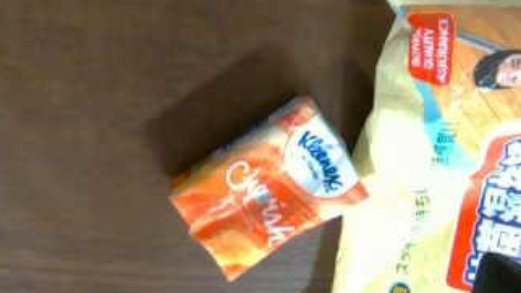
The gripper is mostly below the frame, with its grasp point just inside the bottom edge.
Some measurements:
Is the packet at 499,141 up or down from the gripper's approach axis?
down
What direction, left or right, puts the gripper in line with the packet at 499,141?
right
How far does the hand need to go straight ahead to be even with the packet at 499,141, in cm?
11.8 centimeters
